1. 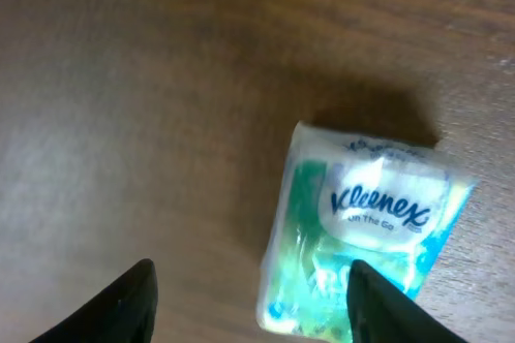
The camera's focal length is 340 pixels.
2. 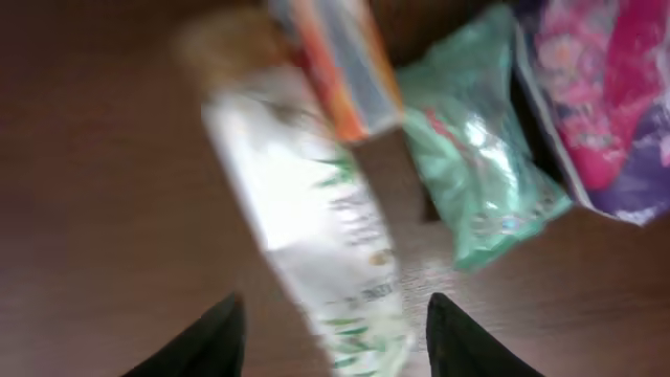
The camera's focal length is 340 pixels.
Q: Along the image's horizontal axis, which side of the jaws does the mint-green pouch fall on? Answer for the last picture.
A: right
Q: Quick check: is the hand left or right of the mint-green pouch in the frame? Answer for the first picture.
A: left
